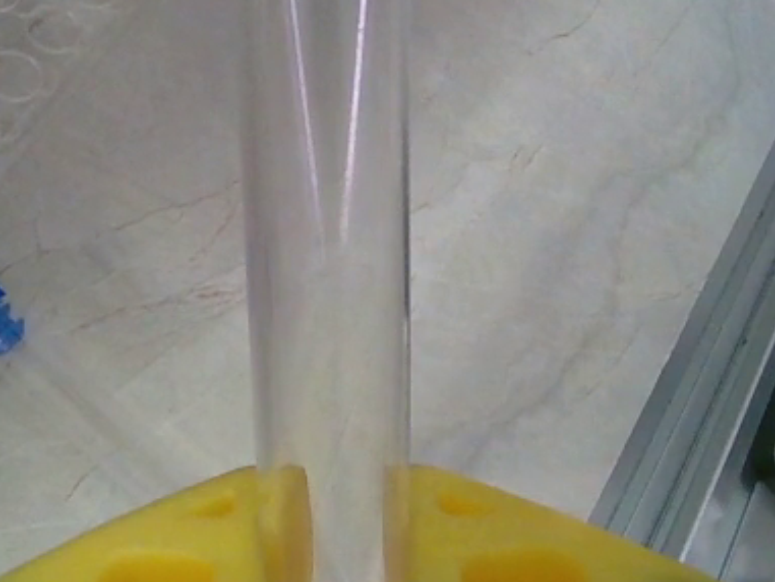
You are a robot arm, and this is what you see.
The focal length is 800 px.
Hit the aluminium rail at (747, 389) from its left side, as seen in the image: would it move toward the picture's middle?
[a] yes [b] no
[b]
Moving the aluminium rail at (747, 389) away from the photo's centre by pushing: which side is the pusher on, left or right?
[a] right [b] left
[b]
